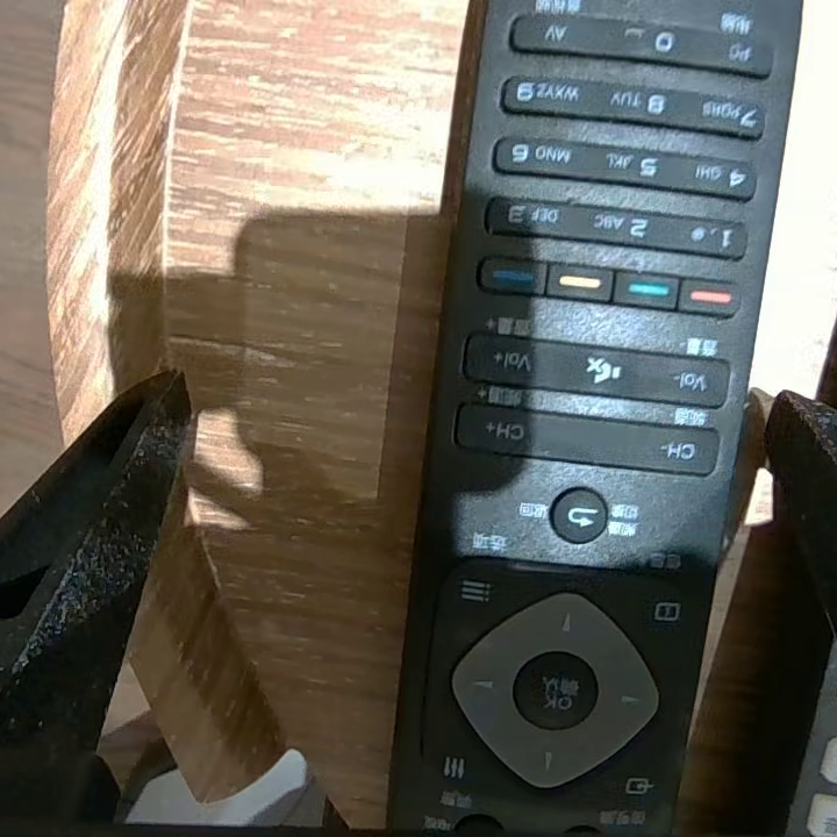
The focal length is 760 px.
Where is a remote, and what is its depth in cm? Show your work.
Position in the image: (623, 120)
Edges: (432, 398), (740, 428)
Apparent size = sqrt((740 - 432)**2 + (428 - 398)**2) = 309 px
Physical size ~ 4.5 cm
Distance = focal length * physical size / apparent size = 760 * 4.5 / 309 = 11.1 cm
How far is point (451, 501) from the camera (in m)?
0.114
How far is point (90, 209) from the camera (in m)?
0.123
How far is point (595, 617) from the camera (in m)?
0.113
